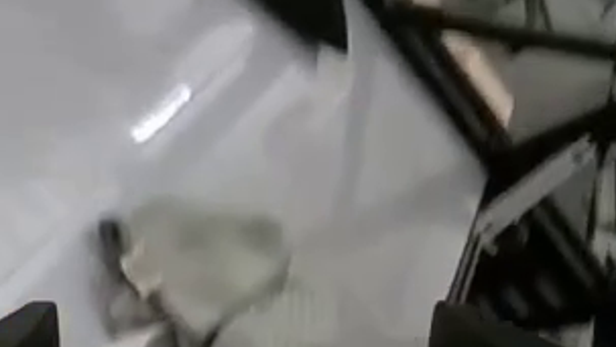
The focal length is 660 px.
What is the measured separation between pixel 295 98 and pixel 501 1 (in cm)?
349.1

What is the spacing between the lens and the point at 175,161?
461mm

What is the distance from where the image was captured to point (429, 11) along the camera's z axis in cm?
74.8

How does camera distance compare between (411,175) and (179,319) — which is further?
(411,175)

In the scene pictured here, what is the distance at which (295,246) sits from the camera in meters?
0.520

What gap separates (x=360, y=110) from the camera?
665 mm

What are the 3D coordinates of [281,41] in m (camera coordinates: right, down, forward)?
(-0.026, -0.119, 0.613)

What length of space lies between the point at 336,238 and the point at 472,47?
0.390 m

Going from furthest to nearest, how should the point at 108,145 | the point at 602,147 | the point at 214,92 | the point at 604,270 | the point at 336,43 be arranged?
the point at 604,270 > the point at 602,147 > the point at 336,43 > the point at 214,92 > the point at 108,145

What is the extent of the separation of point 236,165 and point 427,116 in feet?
1.040

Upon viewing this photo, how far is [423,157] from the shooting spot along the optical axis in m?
0.719

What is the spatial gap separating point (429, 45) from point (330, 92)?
0.200m

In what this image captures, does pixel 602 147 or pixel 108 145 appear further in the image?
pixel 602 147

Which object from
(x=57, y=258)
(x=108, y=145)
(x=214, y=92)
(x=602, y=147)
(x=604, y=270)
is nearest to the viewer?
(x=57, y=258)

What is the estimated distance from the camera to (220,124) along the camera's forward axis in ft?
1.675

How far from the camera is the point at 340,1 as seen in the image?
644mm

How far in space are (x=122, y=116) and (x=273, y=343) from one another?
0.183 meters

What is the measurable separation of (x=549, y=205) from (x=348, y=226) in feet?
1.220

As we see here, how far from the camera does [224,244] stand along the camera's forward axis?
40.6 cm

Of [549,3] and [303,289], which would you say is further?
[549,3]

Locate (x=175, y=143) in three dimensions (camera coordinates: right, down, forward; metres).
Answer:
(-0.095, -0.022, 0.468)

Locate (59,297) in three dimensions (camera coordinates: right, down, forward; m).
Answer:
(-0.141, 0.070, 0.355)

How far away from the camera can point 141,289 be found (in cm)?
36.5
